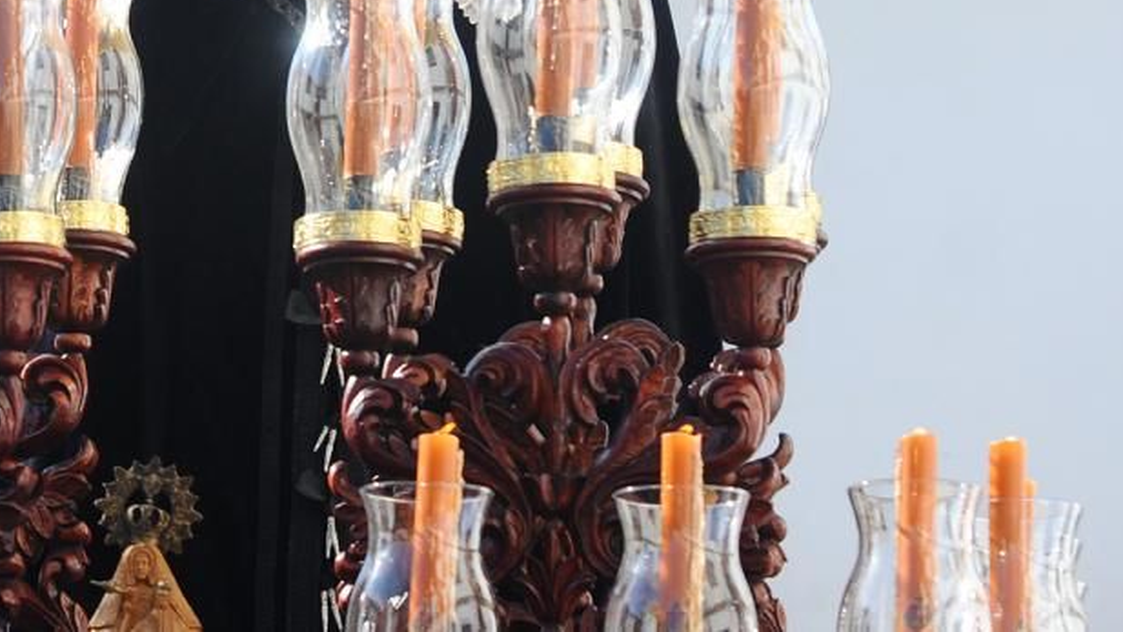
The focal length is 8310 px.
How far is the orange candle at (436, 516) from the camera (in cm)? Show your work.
Endpoints: (442, 426), (428, 631)
Physical span ~ 18.3 cm
Apparent span = sqrt((442 - 428)**2 + (631 - 426)**2) = 205 px
Depth = focal length * physical span / apparent span = 8310 * 18.3 / 205 = 741.8 cm
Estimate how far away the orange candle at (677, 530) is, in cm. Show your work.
Endpoints: (683, 427), (679, 631)
Physical span ~ 18.5 cm
Apparent span = sqrt((683 - 679)**2 + (631 - 427)**2) = 204 px
Depth = focal length * physical span / apparent span = 8310 * 18.5 / 204 = 753.6 cm
